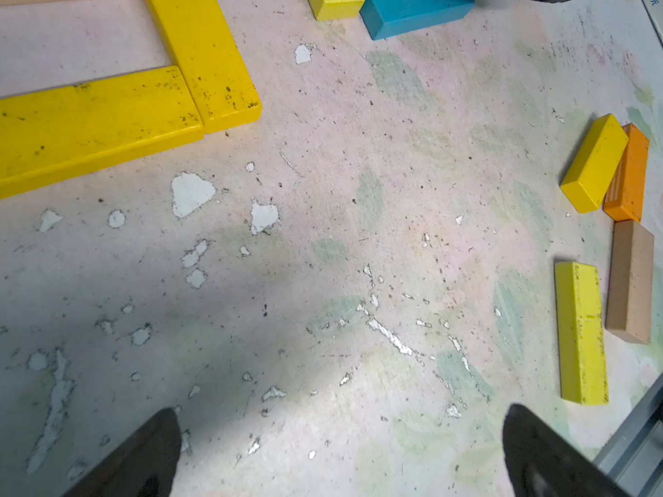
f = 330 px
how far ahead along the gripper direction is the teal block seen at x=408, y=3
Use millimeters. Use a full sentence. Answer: Only counting the approach direction, the teal block seen at x=408, y=3 is forward of the fingertip plane by 181 mm.
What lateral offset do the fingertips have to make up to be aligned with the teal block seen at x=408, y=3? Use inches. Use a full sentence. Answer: For the fingers to line up with the teal block seen at x=408, y=3, the hand should shift 1.7 in to the right.
